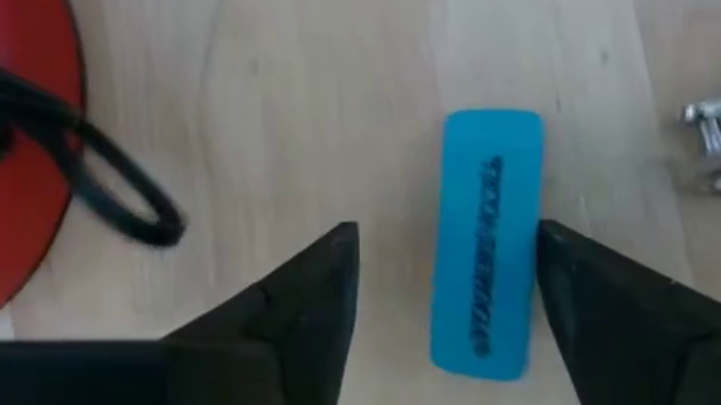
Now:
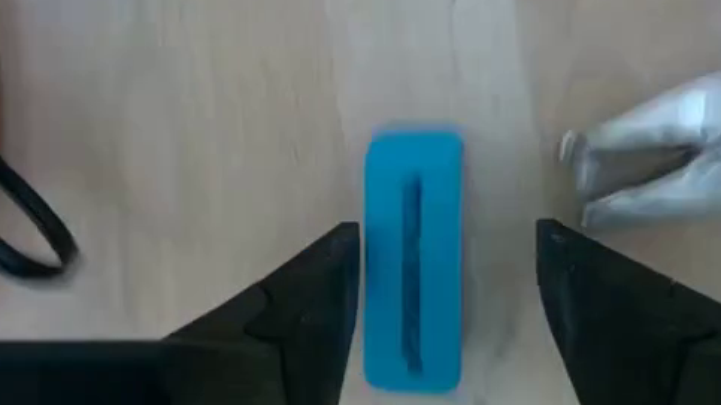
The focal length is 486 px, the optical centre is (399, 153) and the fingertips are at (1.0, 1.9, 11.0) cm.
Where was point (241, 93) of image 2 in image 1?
[329, 63]
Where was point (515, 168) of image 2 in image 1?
[627, 133]
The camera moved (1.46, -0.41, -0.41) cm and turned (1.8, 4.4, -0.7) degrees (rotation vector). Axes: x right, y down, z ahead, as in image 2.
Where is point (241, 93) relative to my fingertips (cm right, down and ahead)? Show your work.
In image 1: (329, 63)
Lens distortion: small
With the camera's turn undone = (329, 63) rotated by (-1.8, -4.4, 0.7) degrees = (292, 76)
Parallax in x = 292 − 241 = 51 px
Pixels from centre = 292 − 399 = -107 px
Depth = (focal length × move right − pixels from centre × move ahead) ÷ parallax = (486 × 1.46 − (-107) × (-0.41)) ÷ 51 = (709.56 − 43.87) ÷ 51 = 665.69 ÷ 51 = 13.1 cm
Right of the camera = (x − centre x) × depth ÷ focal length = (241 − 399) × 13.1 ÷ 486 = -4.3 cm
Down from the camera = (y − centre y) × depth ÷ focal length = (93 − 153) × 13.1 ÷ 486 = -1.6 cm
Offset = (right, down, depth) − fingertips = (-4.3, -1.6, 13.1) − (1.0, 1.9, 11.0) = (-5.3, -3.5, 2.1) cm
Would closing now pinch that exact spot? no
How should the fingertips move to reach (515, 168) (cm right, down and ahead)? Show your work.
In image 1: (627, 133)
Lens distortion: small
With the camera's turn undone = (627, 133) rotated by (-1.8, -4.4, 0.7) degrees = (583, 151)
Parallax in x = 583 − 515 = 68 px
Pixels from centre = 583 − 399 = 184 px
Depth = (focal length × move right − pixels from centre × move ahead) ÷ parallax = (486 × 1.46 − 184 × (-0.41)) ÷ 68 = (709.56 − (-75.44)) ÷ 68 = 785 ÷ 68 = 11.5 cm
Right of the camera = (x − centre x) × depth ÷ focal length = (515 − 399) × 11.5 ÷ 486 = 2.7 cm
Down from the camera = (y − centre y) × depth ÷ focal length = (168 − 153) × 11.5 ÷ 486 = 0.4 cm
Offset = (right, down, depth) − fingertips = (2.7, 0.4, 11.5) − (1.0, 1.9, 11.0) = (1.7, -1.5, 0.5) cm
Would closing now pinch that exact spot? maybe
